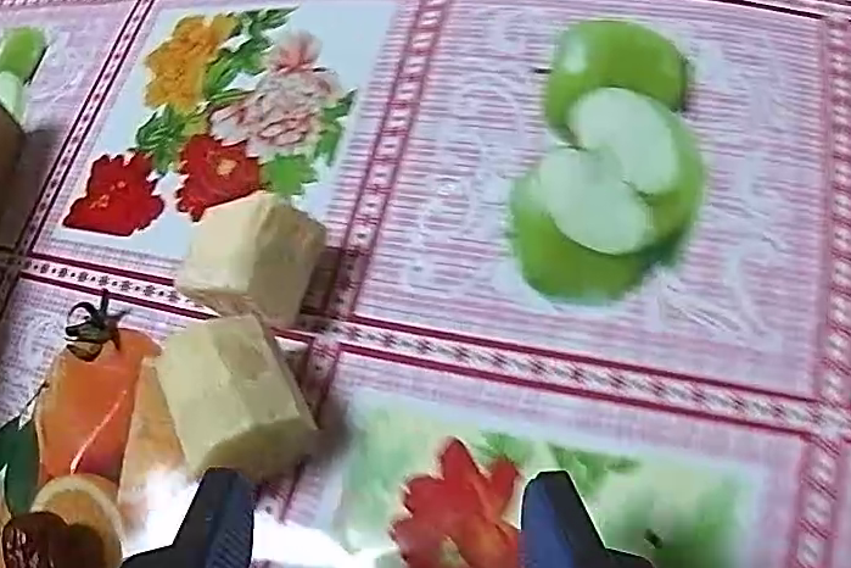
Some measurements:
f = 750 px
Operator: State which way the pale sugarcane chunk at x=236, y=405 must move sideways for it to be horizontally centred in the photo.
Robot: Right.
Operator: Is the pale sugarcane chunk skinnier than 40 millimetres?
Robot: Yes.
